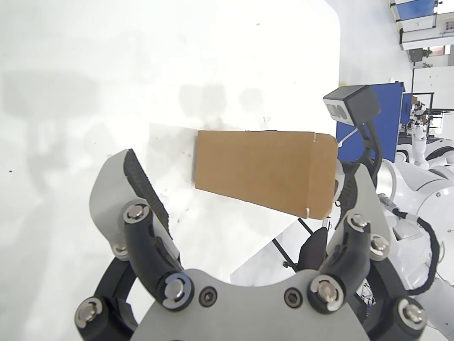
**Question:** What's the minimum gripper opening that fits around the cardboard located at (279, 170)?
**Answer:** 7.6cm

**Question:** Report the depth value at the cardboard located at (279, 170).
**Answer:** 19.5cm

